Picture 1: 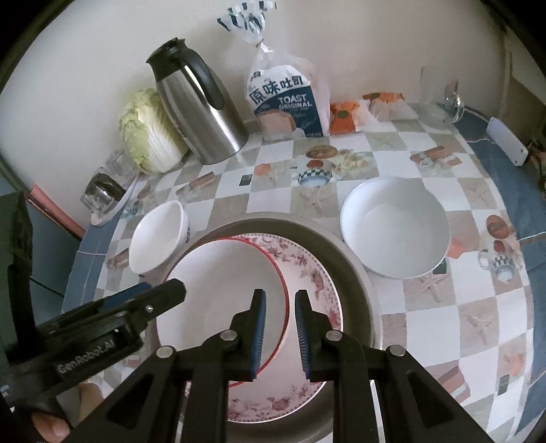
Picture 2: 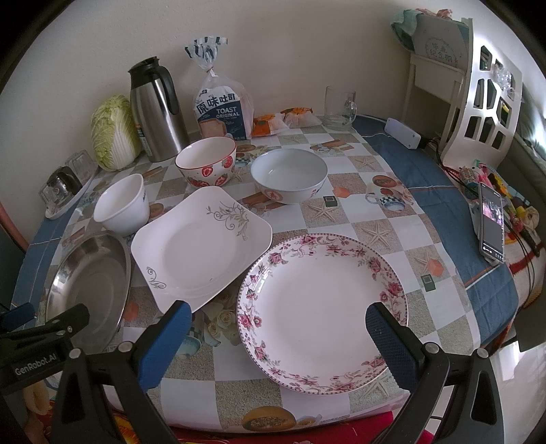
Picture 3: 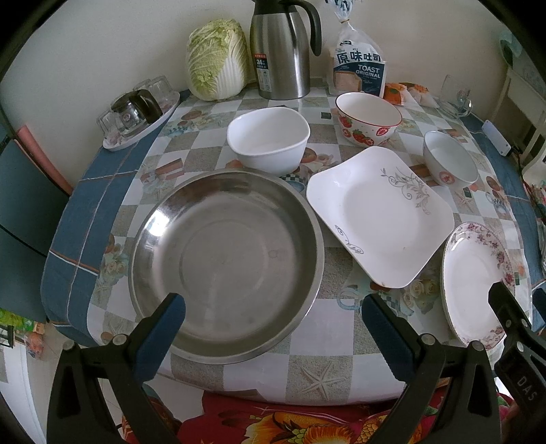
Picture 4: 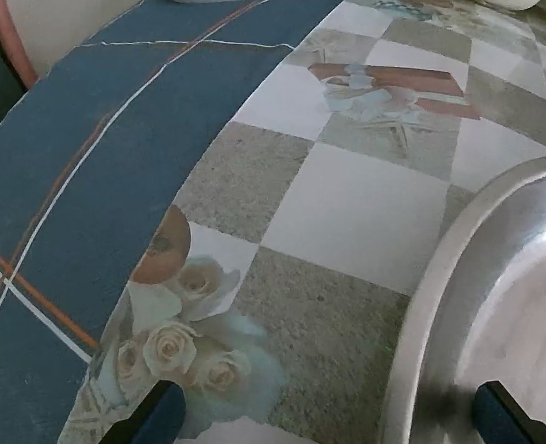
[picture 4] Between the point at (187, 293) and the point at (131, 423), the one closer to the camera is the point at (131, 423).
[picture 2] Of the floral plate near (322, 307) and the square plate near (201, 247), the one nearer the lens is the floral plate.
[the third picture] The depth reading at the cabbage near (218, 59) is 12.2 inches.
